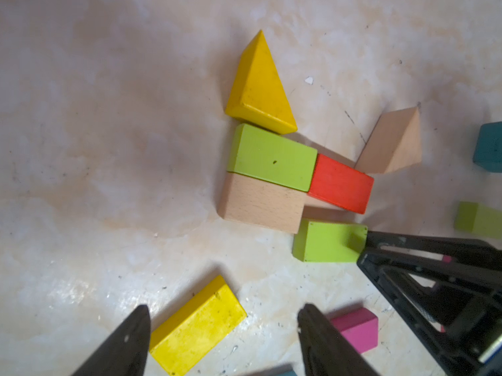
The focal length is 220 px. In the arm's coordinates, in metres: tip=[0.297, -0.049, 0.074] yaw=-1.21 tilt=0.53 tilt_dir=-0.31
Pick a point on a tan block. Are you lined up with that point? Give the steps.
Tan block: at (257, 202)
Going straight down, the gripper lands at: (193, 263)
Error right in the picture: about 0.040 m
Error up in the picture: about 0.039 m
Picture right, in the arm's axes = (cos(yaw), sin(yaw)) = (cos(-1.21), sin(-1.21)) = (0.353, -0.936)
Picture up, in the arm's axes = (-sin(yaw), cos(yaw)) = (0.936, 0.353)
Move = error right * picture right + error up * picture up = 0.040 * (0.353, -0.936) + 0.039 * (0.936, 0.353) = (0.051, -0.024) m
New position = tip + move = (0.297, -0.049) + (0.051, -0.024) = (0.348, -0.073) m
Length of the move = sqrt(0.051^2 + (-0.024)^2) = 0.056 m
Lined up (within 0.02 m)? 0.056 >= 0.02, so no
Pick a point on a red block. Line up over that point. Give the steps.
Red block: at (341, 186)
Going straight down, the gripper lands at: (193, 263)
Error right in the picture: about 0.111 m
Error up in the picture: about 0.049 m
Picture right, in the arm's axes = (cos(yaw), sin(yaw)) = (cos(-1.21), sin(-1.21)) = (0.353, -0.936)
Picture up, in the arm's axes = (-sin(yaw), cos(yaw)) = (0.936, 0.353)
Move = error right * picture right + error up * picture up = 0.111 * (0.353, -0.936) + 0.049 * (0.936, 0.353) = (0.085, -0.087) m
New position = tip + move = (0.297, -0.049) + (0.085, -0.087) = (0.382, -0.136) m
Length of the move = sqrt(0.085^2 + (-0.087)^2) = 0.122 m
Lined up before moving (within 0.02 m)? 0.122 >= 0.02, so no
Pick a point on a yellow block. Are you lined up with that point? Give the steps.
Yellow block: at (199, 325)
Going straight down, the gripper lands at: (193, 263)
Error right in the picture: about 0.001 m
Error up in the picture: about -0.035 m
Picture right, in the arm's axes = (cos(yaw), sin(yaw)) = (cos(-1.21), sin(-1.21)) = (0.353, -0.936)
Picture up, in the arm's axes = (-sin(yaw), cos(yaw)) = (0.936, 0.353)
Move = error right * picture right + error up * picture up = 0.001 * (0.353, -0.936) + (-0.035) * (0.936, 0.353) = (-0.032, -0.013) m
New position = tip + move = (0.297, -0.049) + (-0.032, -0.013) = (0.265, -0.062) m
Length of the move = sqrt((-0.032)^2 + (-0.013)^2) = 0.035 m
Lined up (within 0.02 m)? 0.035 >= 0.02, so no
